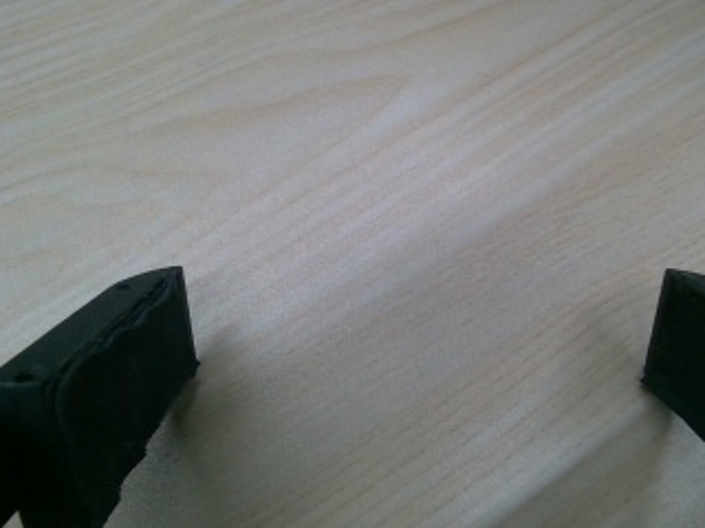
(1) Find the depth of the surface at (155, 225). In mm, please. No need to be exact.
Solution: about 116 mm
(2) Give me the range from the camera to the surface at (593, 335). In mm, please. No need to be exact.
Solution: about 99 mm
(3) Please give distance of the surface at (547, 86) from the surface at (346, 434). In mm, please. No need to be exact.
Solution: about 108 mm
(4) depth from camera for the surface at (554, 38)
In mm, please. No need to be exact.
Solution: about 140 mm
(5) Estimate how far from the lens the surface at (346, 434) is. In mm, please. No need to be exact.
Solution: about 92 mm
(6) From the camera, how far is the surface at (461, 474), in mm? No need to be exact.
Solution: about 88 mm
